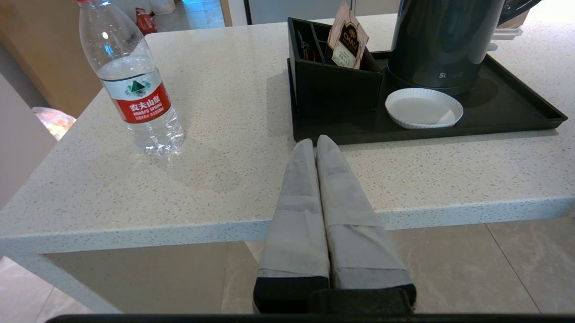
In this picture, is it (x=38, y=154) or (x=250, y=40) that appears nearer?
(x=250, y=40)

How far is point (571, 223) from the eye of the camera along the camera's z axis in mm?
1217

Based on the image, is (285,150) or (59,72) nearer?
(285,150)

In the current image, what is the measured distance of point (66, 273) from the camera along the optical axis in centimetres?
38.2

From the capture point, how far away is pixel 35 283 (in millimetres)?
1210

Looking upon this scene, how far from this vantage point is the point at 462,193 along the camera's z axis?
0.320m

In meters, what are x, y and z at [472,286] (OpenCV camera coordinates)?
(0.690, 0.468, 1.075)

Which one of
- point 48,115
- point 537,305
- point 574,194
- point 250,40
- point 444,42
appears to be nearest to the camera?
point 574,194

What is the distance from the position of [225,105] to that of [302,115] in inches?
5.22

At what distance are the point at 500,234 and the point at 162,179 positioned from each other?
1378 mm

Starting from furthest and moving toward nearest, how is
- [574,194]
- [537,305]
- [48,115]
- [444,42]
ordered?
[48,115] → [537,305] → [444,42] → [574,194]

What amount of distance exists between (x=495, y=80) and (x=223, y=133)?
442mm

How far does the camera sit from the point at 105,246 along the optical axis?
0.335 m

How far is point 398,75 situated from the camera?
472 millimetres

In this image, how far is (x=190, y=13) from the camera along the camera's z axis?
3.501m

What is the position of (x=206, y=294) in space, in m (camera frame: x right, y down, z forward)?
(-0.271, 0.436, 0.946)

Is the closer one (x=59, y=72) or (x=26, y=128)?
(x=26, y=128)

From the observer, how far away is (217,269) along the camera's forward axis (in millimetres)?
1074

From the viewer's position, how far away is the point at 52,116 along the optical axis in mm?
1671

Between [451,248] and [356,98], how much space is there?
3.485ft

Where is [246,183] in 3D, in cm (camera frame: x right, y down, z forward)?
(-5.0, 2.5, 34.6)

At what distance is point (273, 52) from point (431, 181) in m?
0.423

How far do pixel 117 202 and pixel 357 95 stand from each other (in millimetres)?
337
